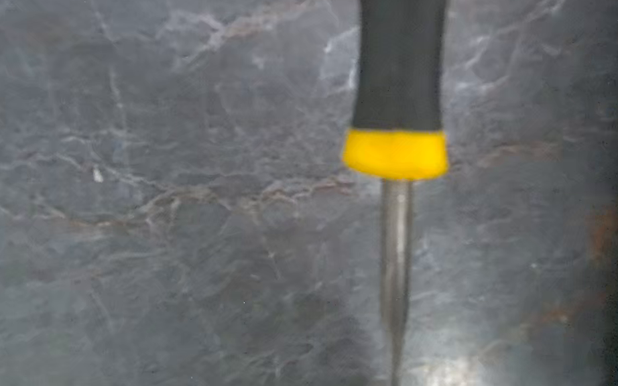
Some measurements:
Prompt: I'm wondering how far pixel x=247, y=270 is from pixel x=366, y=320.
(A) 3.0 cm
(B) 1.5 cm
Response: (A)

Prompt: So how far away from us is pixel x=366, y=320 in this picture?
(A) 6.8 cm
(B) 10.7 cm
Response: (B)

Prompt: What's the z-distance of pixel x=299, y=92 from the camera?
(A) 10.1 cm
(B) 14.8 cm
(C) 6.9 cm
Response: (A)

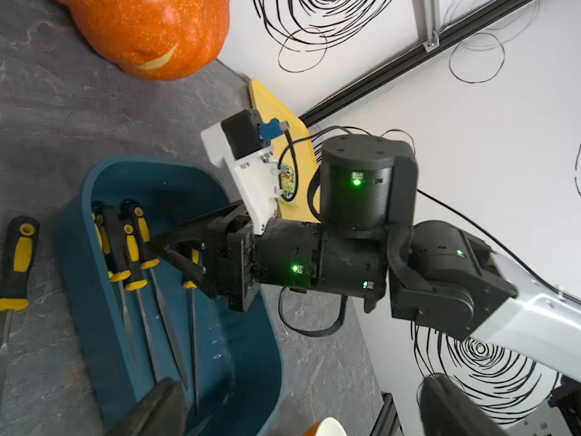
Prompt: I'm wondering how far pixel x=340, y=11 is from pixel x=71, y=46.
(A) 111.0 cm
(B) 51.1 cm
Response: (B)

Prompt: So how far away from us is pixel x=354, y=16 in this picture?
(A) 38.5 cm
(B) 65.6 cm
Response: (B)

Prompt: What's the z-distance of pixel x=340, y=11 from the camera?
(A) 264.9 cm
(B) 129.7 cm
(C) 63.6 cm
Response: (C)

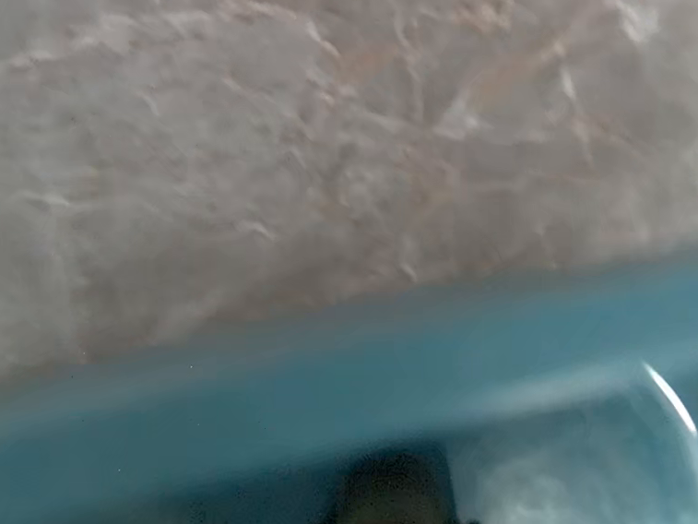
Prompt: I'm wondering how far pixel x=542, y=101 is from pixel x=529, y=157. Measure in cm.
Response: 0.9 cm

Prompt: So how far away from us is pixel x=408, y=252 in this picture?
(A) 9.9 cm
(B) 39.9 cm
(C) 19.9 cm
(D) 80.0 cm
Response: (A)

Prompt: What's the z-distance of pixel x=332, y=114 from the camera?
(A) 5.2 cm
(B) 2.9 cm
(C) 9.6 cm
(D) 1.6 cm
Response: (C)

